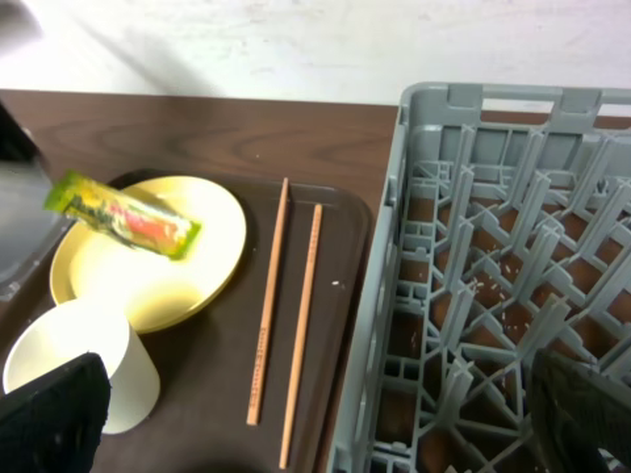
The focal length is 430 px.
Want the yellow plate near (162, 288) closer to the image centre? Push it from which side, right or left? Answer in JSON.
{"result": "left"}
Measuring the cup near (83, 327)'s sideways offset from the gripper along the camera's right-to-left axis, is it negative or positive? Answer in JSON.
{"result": "positive"}
